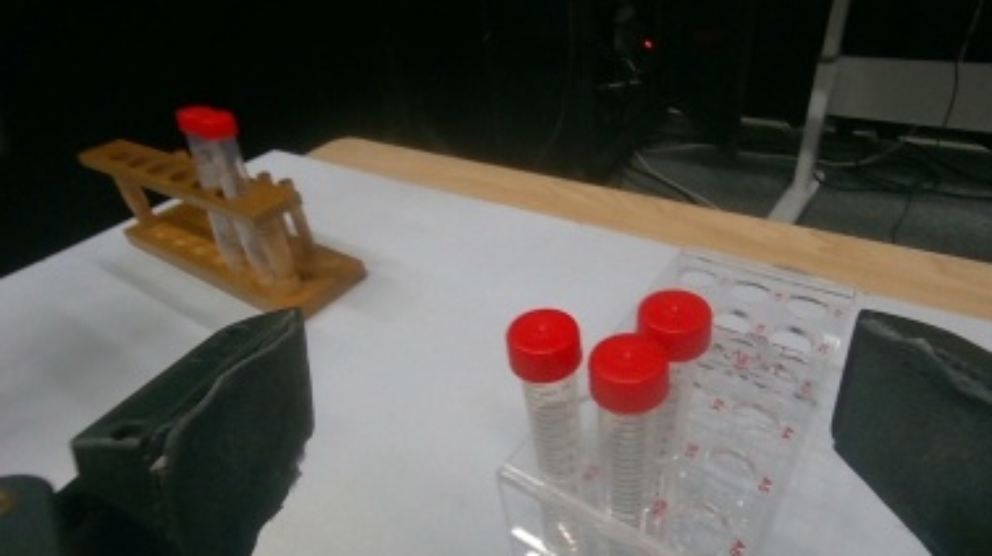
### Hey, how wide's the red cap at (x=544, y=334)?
That'd be about 0.8 in.

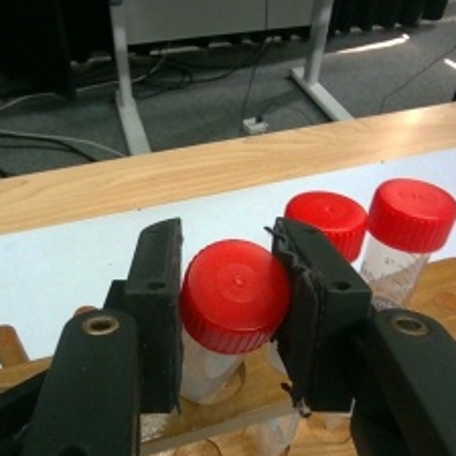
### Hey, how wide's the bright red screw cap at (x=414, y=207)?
That'd be about 0.8 in.

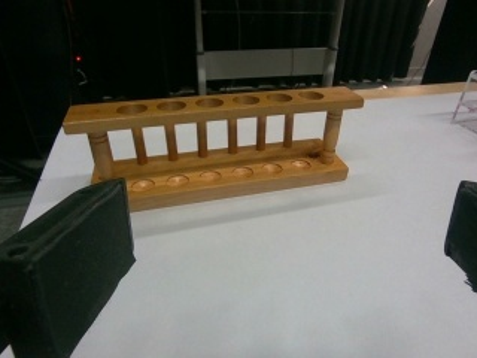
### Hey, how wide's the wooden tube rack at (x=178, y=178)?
That'd be about 3.5 in.

